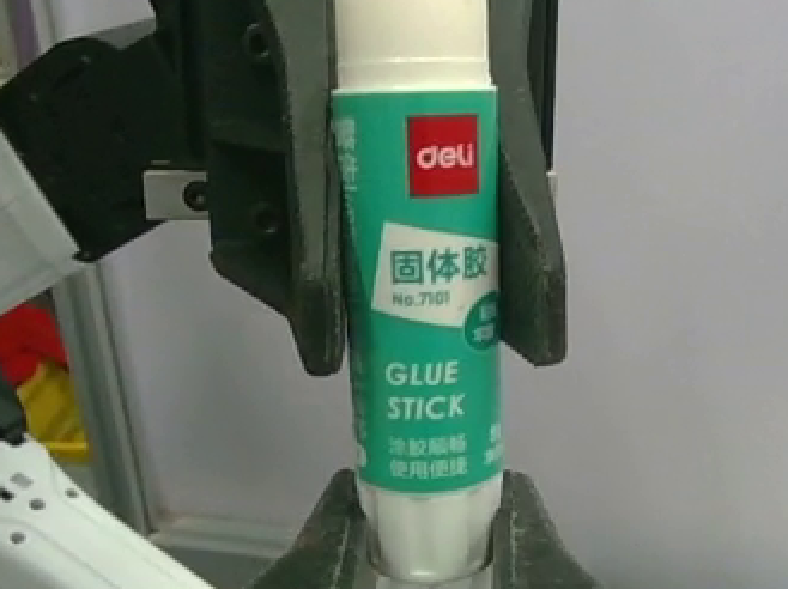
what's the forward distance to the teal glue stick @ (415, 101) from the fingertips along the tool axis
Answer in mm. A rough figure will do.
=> It's 7 mm.
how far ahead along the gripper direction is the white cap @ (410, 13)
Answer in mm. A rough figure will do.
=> Roughly 14 mm ahead of the tips.
